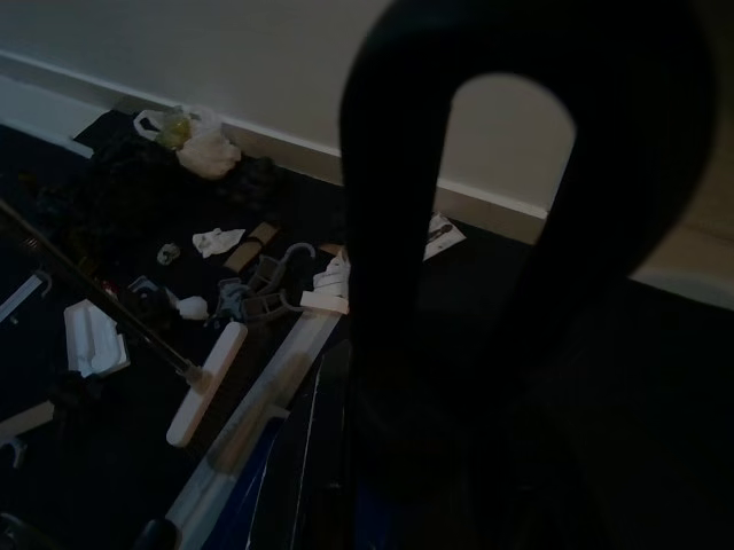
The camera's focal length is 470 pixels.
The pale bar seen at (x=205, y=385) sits 63 cm from the camera.
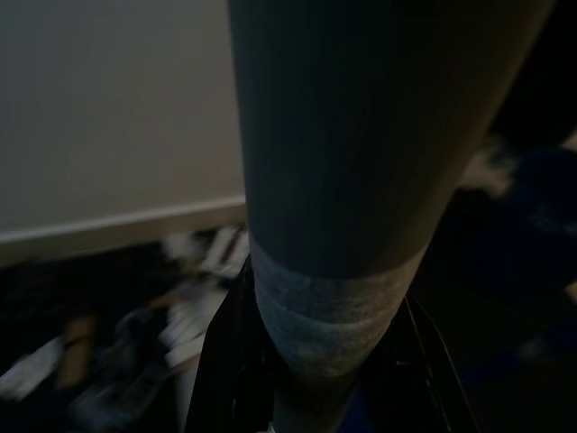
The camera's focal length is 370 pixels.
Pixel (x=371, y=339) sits 6 cm from the camera.
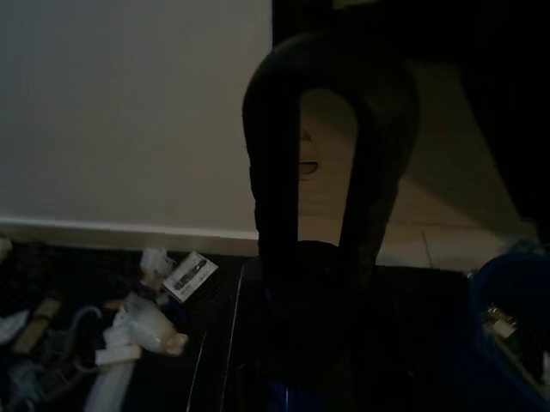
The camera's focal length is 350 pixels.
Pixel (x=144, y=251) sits 89 cm from the camera.
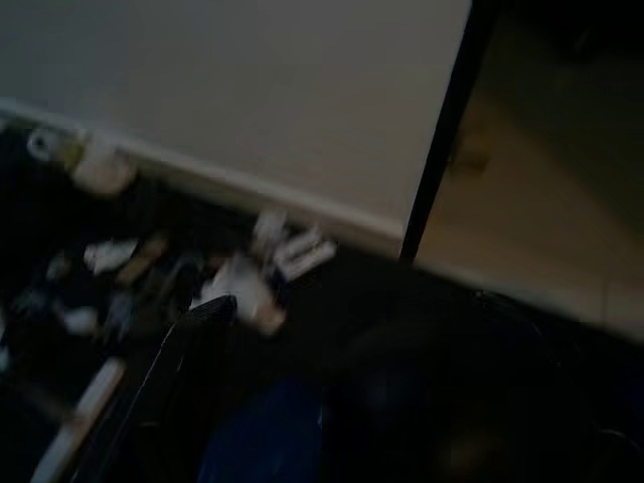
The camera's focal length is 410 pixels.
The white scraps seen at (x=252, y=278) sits 77 cm from the camera.
